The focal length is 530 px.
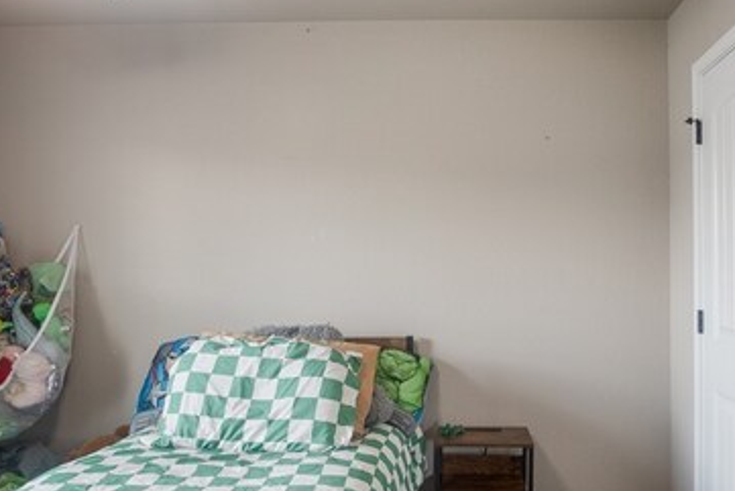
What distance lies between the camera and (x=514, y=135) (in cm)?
266

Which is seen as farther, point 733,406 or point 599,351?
point 599,351

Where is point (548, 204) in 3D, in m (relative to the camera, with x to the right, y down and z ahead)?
(0.90, -0.19, 2.62)

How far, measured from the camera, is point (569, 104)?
104 inches

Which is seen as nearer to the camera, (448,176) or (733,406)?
(733,406)

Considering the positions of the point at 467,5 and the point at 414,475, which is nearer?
the point at 414,475

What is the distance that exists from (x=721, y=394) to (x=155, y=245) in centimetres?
266

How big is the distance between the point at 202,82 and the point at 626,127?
2.14 metres

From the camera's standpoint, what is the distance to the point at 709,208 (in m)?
2.17

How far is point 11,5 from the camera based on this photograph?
2.62 meters

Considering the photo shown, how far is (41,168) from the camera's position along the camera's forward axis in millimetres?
2798

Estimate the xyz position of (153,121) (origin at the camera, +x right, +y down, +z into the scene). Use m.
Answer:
(-1.09, -0.63, 2.78)

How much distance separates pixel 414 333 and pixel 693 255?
130cm

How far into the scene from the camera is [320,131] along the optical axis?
2728 mm

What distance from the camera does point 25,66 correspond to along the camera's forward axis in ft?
9.31

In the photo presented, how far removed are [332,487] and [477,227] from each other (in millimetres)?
1526

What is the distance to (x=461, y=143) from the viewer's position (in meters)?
2.68

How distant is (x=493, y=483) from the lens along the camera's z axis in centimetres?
232

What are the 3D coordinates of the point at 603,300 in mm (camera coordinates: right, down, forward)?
(1168, 280, 2567)

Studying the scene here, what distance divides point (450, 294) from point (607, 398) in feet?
3.02

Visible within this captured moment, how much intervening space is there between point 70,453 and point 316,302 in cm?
149
